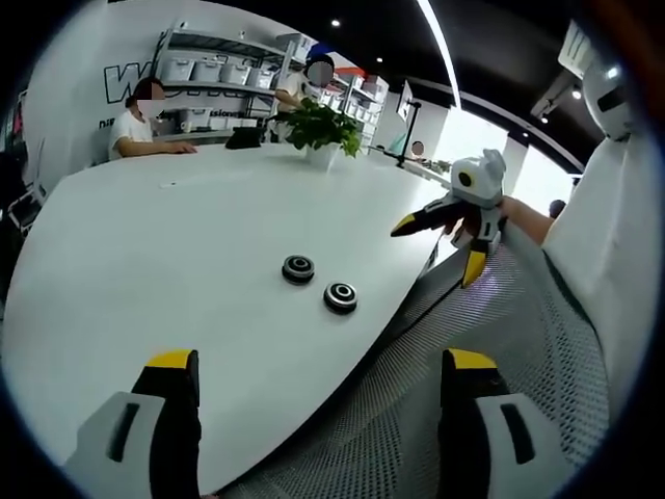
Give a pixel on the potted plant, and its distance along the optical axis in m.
column 321, row 127, 0.820 m
